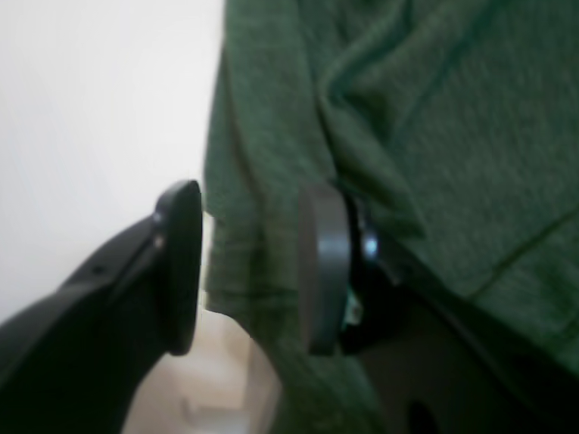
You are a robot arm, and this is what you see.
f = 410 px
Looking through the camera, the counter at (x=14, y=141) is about 9.4 inches away.
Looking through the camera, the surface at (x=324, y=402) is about 7.0 inches away.
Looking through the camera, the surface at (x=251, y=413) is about 8.2 inches away.
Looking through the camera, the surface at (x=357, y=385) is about 6.8 inches away.
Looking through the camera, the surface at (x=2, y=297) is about 10.7 inches away.
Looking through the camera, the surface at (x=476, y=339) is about 2.5 inches away.
